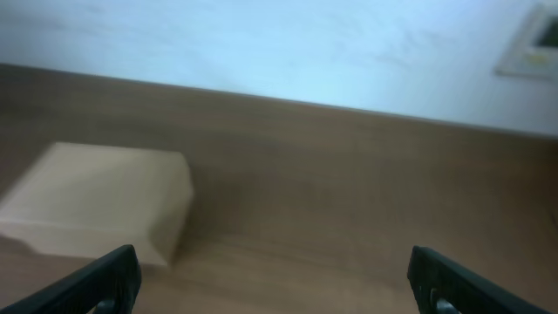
**Question:** Depth of pixel (x=351, y=57) from the viewer, in meters? A rough figure will do. Answer in a sentence.
**Answer:** In this image, the depth of pixel (x=351, y=57) is roughly 0.60 m.

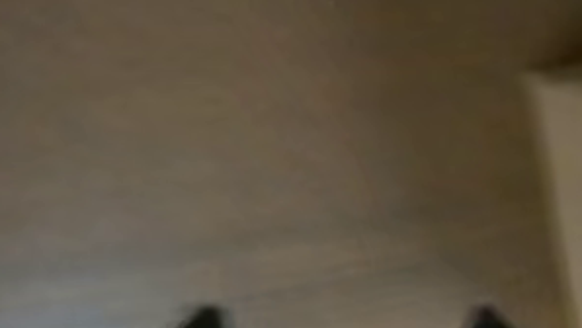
**Question:** Depth of pixel (x=354, y=38) from the viewer, in meters? A rough figure will do. Answer in a sentence.
**Answer:** In this image, the depth of pixel (x=354, y=38) is roughly 0.23 m.

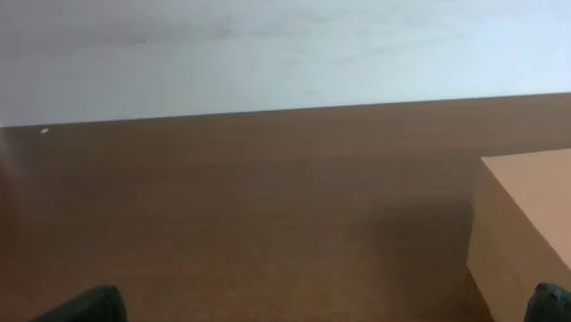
**Question:** Depth of pixel (x=52, y=37) from the viewer, in meters? A rough figure will do. Answer in a sentence.
**Answer:** In this image, the depth of pixel (x=52, y=37) is roughly 0.60 m.

